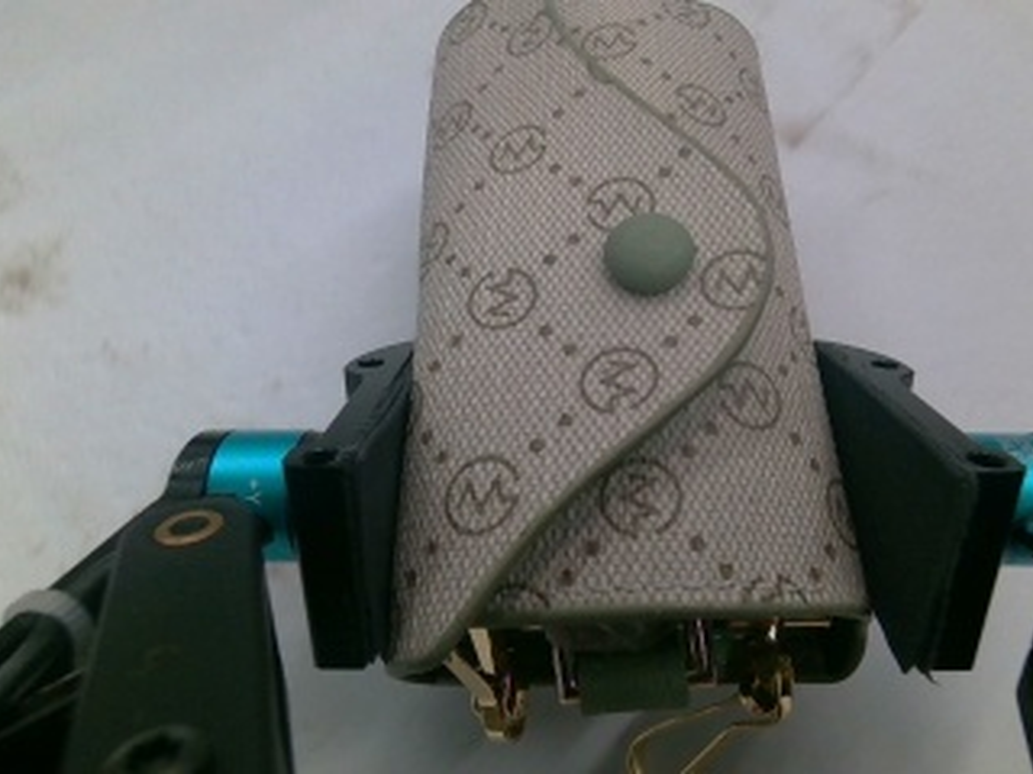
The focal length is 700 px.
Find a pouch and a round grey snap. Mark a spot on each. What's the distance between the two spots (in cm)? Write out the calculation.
Pouch: at (608, 372), depth ≈ 7.7 cm
Round grey snap: at (650, 256), depth ≈ 7.8 cm
Difference in the image plane ≈ 1.4 cm
Depth difference = 7.8 - 7.7 = 0.1 cm
Straight-line distance = √(difference in the image plane² + depth difference²) = √(1.4² + 0.1²) = 1.4 cm
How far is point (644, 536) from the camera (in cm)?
7.4
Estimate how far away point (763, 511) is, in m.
0.076
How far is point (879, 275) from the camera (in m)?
0.145
